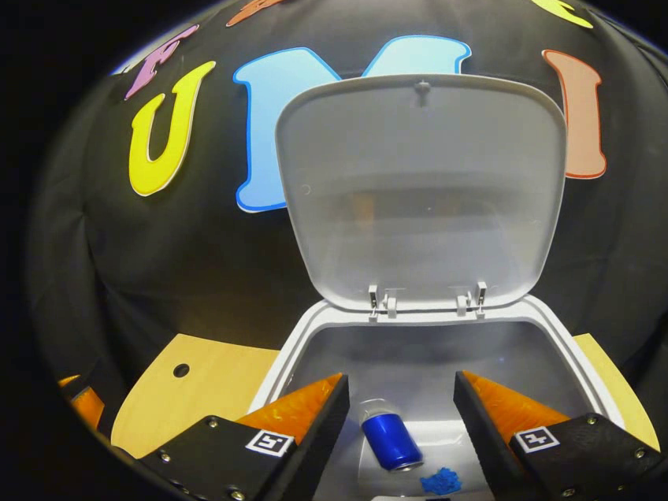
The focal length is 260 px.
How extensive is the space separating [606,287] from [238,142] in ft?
2.561

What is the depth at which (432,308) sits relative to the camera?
19.2cm

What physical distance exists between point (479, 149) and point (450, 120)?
2.7 cm

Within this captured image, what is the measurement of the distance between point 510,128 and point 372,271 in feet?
0.505

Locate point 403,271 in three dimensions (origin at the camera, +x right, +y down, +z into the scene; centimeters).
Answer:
(5.3, 1.8, 18.7)

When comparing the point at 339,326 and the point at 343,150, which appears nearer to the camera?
the point at 343,150

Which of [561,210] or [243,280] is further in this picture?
[243,280]

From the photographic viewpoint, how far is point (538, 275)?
151 mm

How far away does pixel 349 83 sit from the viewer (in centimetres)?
12.3

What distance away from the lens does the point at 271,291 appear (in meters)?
0.446

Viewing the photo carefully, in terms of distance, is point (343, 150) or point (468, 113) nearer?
point (468, 113)

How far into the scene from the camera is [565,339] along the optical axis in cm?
10.7

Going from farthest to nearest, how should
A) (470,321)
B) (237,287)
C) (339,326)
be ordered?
(237,287), (339,326), (470,321)

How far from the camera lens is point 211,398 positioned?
0.409 meters

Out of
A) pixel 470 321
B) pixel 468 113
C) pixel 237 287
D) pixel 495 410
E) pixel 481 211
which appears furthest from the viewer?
pixel 237 287

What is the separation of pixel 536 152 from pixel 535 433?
0.172 metres

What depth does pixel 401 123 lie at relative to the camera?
0.130m

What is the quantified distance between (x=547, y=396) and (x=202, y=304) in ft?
2.055

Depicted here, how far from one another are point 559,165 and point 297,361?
9.46 inches

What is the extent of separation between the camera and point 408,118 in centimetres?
12.7

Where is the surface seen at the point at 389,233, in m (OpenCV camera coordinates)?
(0.038, -0.014, 0.173)

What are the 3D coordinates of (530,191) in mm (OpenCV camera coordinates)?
(124, -48, 124)

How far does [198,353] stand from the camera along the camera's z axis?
557 mm
